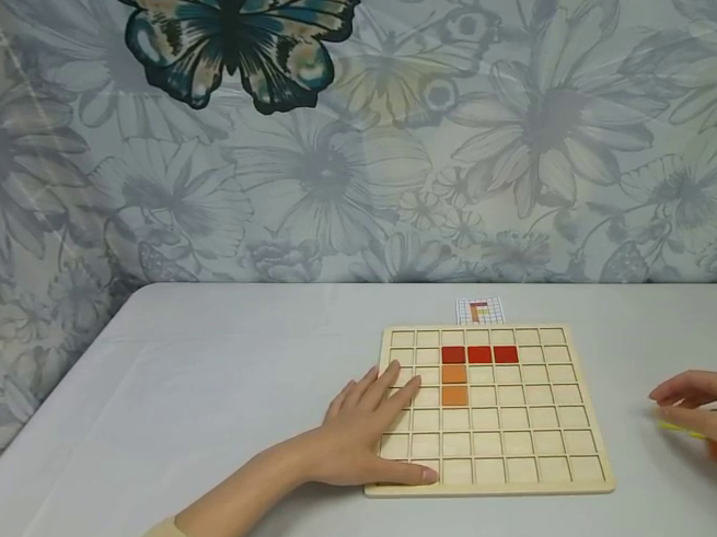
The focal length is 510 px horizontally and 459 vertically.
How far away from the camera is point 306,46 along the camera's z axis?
518 mm

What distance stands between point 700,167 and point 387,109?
0.354 metres

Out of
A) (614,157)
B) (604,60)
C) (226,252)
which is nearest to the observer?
(604,60)

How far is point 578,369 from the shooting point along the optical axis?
0.533 meters

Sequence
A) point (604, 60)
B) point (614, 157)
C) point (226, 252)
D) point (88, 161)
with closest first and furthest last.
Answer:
point (604, 60), point (614, 157), point (88, 161), point (226, 252)

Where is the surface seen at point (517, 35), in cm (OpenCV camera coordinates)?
(14.8, -24.4, 45.8)

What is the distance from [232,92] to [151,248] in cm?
27.8

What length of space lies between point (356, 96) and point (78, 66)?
0.266 metres

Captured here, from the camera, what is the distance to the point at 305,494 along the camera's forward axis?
466mm

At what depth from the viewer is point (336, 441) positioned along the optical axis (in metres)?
0.457

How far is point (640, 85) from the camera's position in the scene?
46.5 centimetres

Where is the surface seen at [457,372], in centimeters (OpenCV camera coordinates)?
(10.8, 12.6, 55.3)

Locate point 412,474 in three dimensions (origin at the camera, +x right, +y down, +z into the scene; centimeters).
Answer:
(4.9, 20.3, 45.7)

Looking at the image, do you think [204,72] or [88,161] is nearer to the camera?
[204,72]

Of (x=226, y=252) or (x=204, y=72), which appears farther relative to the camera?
(x=226, y=252)

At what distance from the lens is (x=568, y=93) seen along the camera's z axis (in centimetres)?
49.3

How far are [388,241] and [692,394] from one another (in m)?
0.397

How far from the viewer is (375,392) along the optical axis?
1.759 ft

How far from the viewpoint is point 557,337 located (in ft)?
1.870

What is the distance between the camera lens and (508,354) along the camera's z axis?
56.2cm

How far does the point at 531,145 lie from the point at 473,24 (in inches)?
5.72

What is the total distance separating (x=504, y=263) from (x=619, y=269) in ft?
0.489

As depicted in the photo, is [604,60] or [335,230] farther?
[335,230]
